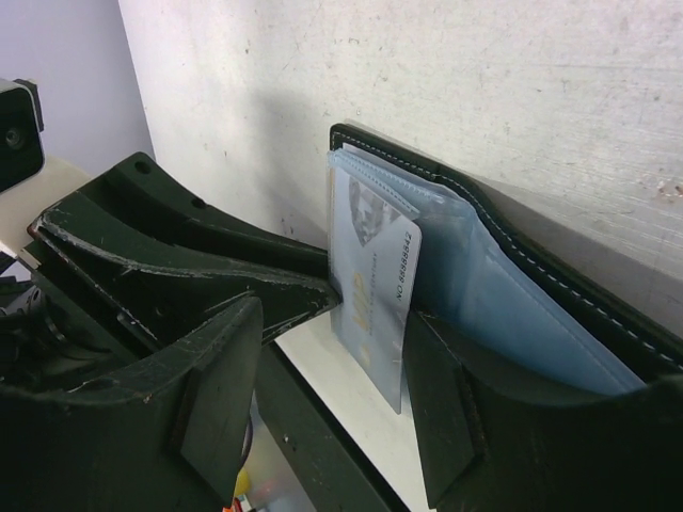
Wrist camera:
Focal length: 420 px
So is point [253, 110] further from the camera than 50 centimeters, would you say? nope
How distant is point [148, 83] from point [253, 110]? 32.5 centimeters
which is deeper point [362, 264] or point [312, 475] point [312, 475]
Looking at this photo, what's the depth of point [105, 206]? 19.1 centimeters
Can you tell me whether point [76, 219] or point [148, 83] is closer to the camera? point [76, 219]
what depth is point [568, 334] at 9.9 centimeters
